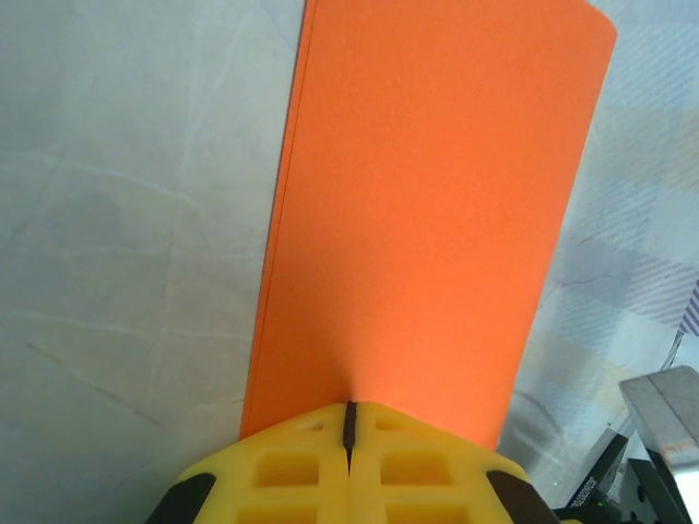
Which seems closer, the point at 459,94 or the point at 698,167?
the point at 459,94

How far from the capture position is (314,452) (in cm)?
7.0

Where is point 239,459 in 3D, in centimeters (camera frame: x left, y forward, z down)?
(1.6, 6.7, 3.1)

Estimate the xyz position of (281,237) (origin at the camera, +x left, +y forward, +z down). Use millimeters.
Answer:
(9, 61, -4)

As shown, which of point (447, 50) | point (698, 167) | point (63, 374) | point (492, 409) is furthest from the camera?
point (698, 167)

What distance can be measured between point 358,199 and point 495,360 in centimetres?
7.7

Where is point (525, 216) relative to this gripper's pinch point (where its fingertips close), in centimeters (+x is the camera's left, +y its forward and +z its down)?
(-4.4, 1.2, -4.7)

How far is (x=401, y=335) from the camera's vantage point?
0.088 m

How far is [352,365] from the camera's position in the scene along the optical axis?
0.082 meters

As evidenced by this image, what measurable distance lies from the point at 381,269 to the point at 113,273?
4.4 cm

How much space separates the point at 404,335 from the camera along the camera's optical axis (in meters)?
0.089

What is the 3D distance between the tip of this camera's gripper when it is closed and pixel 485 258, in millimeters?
49

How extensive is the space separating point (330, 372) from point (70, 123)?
0.056 m

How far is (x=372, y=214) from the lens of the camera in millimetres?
71

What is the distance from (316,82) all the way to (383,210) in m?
0.024

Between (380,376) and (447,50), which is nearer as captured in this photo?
(447,50)

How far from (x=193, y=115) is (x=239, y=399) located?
4.3 cm

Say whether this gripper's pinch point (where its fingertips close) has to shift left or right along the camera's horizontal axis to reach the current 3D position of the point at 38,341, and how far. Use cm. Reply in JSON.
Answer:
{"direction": "left", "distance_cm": 3.3}

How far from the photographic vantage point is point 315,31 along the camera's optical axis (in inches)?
2.10

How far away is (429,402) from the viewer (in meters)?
0.106

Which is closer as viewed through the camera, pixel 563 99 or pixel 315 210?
pixel 315 210

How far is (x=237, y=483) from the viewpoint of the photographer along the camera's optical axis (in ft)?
0.201

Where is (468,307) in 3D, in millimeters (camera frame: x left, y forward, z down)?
(-30, 102, 10)

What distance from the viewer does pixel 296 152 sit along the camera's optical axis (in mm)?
58

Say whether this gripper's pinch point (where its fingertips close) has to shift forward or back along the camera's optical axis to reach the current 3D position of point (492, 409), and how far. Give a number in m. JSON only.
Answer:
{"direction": "forward", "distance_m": 0.039}

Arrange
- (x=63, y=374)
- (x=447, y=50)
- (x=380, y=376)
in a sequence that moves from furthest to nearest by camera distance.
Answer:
(x=380, y=376) → (x=447, y=50) → (x=63, y=374)

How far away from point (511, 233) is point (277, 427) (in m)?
0.069
